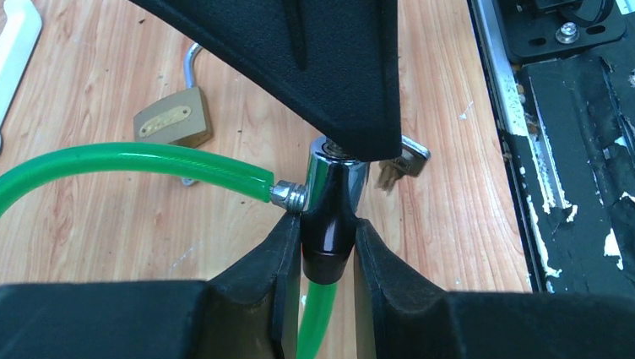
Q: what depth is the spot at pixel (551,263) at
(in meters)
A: 0.201 m
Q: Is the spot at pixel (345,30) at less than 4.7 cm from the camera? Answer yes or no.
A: no
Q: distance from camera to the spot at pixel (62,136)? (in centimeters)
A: 36.6 cm
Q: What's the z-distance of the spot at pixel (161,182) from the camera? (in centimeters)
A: 30.8 cm
